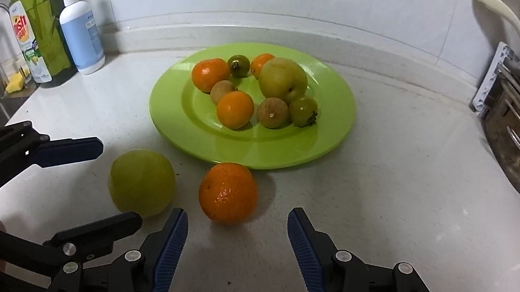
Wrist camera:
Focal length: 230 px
Is the loose orange at (228, 194) narrow enough to fit between the fingers when they open to 0.9 inches?
(A) Yes
(B) No
B
In the picture, is the loose orange at (228, 194) further left or further right than the loose green apple at (142, 187)?
(A) left
(B) right
B
Along the camera's axes, how far is it from the loose green apple at (142, 187) to the green plate at (176, 124) in each of left/right, up/down and forward/back?
(A) 0 inches to the right, 2 inches up, 3 inches forward
(B) 0 inches to the right, 2 inches down, 3 inches forward
A
With respect to the camera, is the green plate at (176, 124) moved farther or closer when it's brought to the loose orange at (228, 194)?
(A) farther
(B) closer
B
For the green plate at (176, 124) to reach the loose orange at (228, 194), which vertical direction in the image does it need to move?
(A) up
(B) down
B
